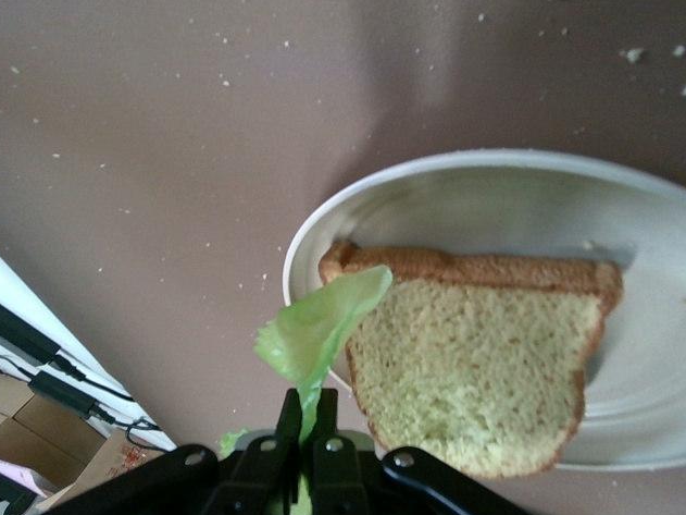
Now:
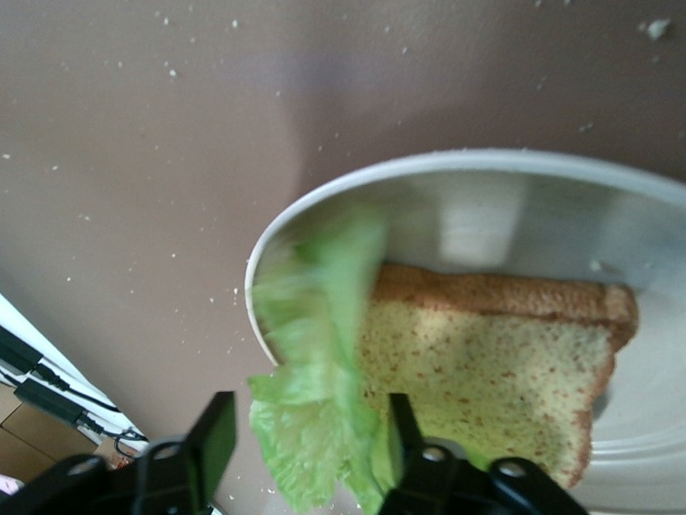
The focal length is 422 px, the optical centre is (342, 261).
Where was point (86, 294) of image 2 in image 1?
[116, 284]
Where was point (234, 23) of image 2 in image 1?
[286, 43]
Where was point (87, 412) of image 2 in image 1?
[99, 402]
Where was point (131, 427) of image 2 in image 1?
[143, 416]
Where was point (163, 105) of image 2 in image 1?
[214, 110]
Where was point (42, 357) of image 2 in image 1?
[60, 349]
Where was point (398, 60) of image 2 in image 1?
[426, 75]
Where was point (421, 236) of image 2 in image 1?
[440, 223]
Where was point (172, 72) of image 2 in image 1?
[225, 82]
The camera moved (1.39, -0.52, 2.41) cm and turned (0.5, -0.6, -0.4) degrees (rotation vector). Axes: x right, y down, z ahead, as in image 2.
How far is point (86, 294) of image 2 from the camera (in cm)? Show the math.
Match in image 1: (116, 284)
Lens distortion: small
Without the rotation = (116, 284) rotated by (-0.5, 0.6, 0.4) degrees = (121, 286)
Shift in x = 121 - 86 = 35 px
Pixels from centre = 121 - 342 = -221 px
Depth = (focal length * move right - pixels from centre * move ahead) / shift = (422 * 1.39 - (-221) * 2.41) / 35 = (586.58 - (-532.61)) / 35 = 1119.19 / 35 = 32.0 cm
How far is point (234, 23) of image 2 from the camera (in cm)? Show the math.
Match in image 1: (286, 43)
Lens distortion: small
Without the rotation = (286, 43) rotated by (-0.5, 0.6, 0.4) degrees = (292, 48)
Shift in x = 292 - 234 = 58 px
Pixels from centre = 292 - 342 = -50 px
Depth = (focal length * move right - pixels from centre * move ahead) / shift = (422 * 1.39 - (-50) * 2.41) / 58 = (586.58 - (-120.5)) / 58 = 707.08 / 58 = 12.2 cm
